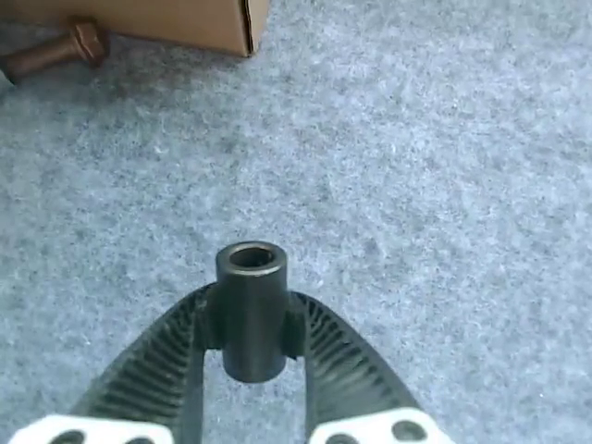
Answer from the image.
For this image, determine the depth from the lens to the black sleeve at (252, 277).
4.0 in
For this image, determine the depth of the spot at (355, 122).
7.0 in
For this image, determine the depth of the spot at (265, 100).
7.1 in
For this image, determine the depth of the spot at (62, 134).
7.0 in
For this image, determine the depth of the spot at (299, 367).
6.0 in
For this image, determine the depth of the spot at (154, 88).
7.2 in
